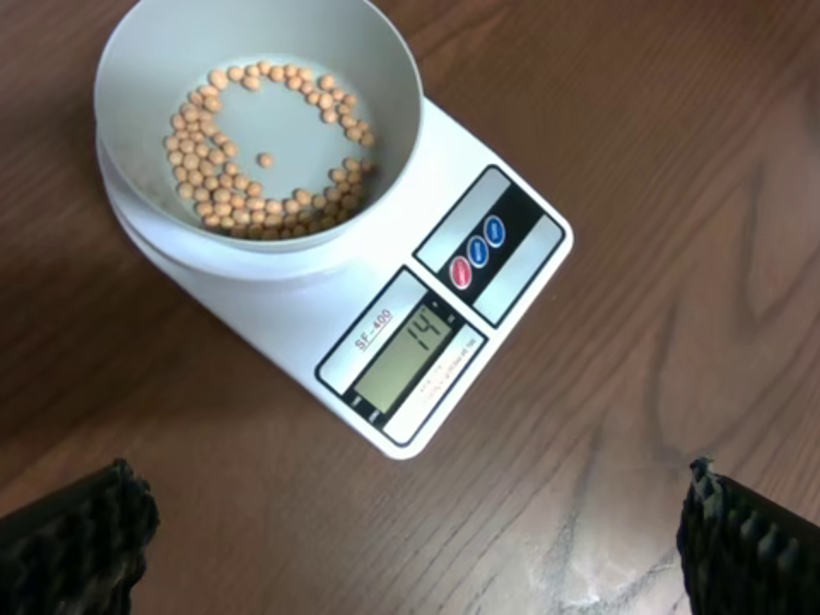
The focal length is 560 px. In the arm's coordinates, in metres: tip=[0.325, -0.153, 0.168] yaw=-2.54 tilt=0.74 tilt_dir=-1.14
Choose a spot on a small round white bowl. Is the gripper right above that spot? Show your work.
Small round white bowl: pixel (374, 62)
Where the gripper would land: (361, 477)
Error right in the picture ≈ -0.005 m, ignoring height (the point only appears right of the landing spot because of the viewpoint)
Error up in the picture ≈ 0.172 m
Picture right, in the arm's axes = (cos(yaw), sin(yaw)) = (cos(-2.54), sin(-2.54)) = (-0.824, -0.566)
Picture up, in the arm's axes = (-sin(yaw), cos(yaw)) = (0.566, -0.824)
Move = error right · picture right + error up · picture up = -0.005 · (-0.824, -0.566) + 0.172 · (0.566, -0.824) = (0.101, -0.139) m
Goal = tip + move = (0.325, -0.153) + (0.101, -0.139) = (0.426, -0.292) m
Length of the move = √(0.101² + (-0.139)²) = 0.172 m
Lined up (within 0.02 m)? 0.172 ≥ 0.02, so no
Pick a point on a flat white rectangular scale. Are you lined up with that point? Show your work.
Flat white rectangular scale: pixel (366, 292)
Where the gripper would land: (361, 477)
Error right in the picture ≈ -0.002 m
Error up in the picture ≈ 0.083 m
Picture right, in the arm's axes = (cos(yaw), sin(yaw)) = (cos(-2.54), sin(-2.54)) = (-0.824, -0.566)
Picture up, in the arm's axes = (-sin(yaw), cos(yaw)) = (0.566, -0.824)
Move = error right · picture right + error up · picture up = -0.002 · (-0.824, -0.566) + 0.083 · (0.566, -0.824) = (0.049, -0.067) m
Goal = tip + move = (0.325, -0.153) + (0.049, -0.067) = (0.374, -0.220) m
Length of the move = √(0.049² + (-0.067)²) = 0.083 m
Lined up (within 0.02 m)? 0.083 ≥ 0.02, so no
